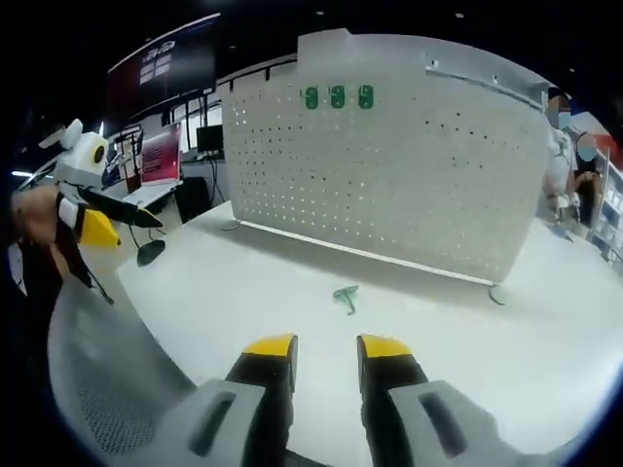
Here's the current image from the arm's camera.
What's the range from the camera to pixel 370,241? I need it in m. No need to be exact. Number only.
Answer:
0.42
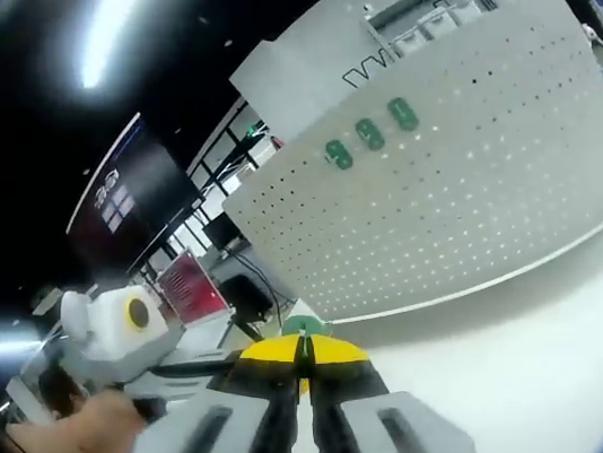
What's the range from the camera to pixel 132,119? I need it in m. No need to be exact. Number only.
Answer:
0.52
